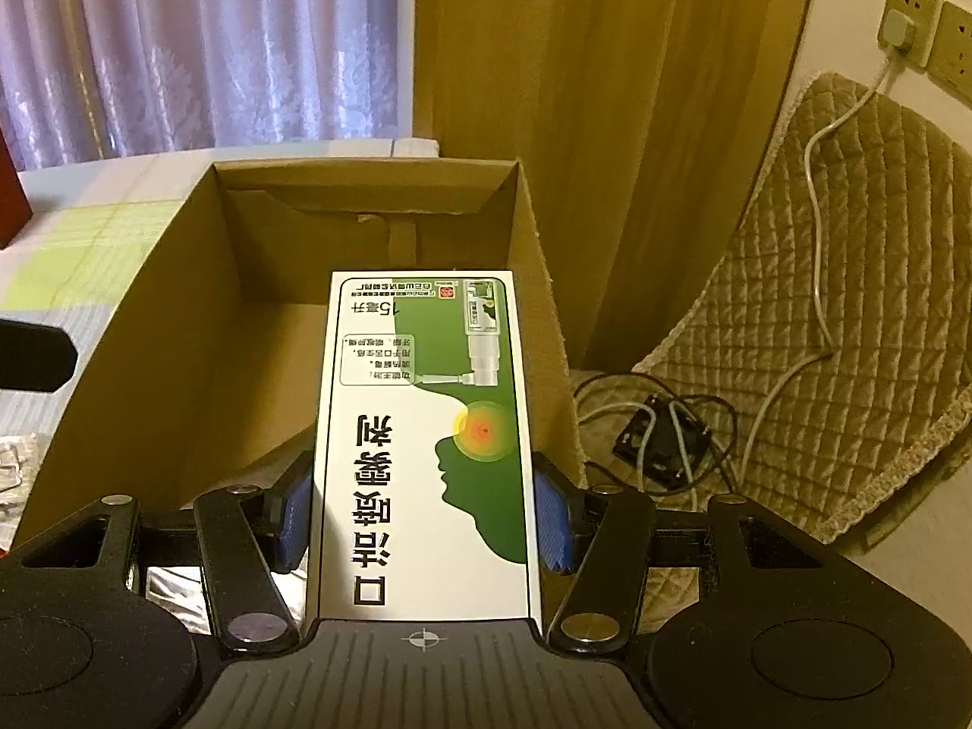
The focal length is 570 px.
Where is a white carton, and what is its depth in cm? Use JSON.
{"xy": [422, 530], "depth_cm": 11.5}
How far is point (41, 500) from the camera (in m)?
0.184
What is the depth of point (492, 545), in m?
0.114
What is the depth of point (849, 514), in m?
0.411
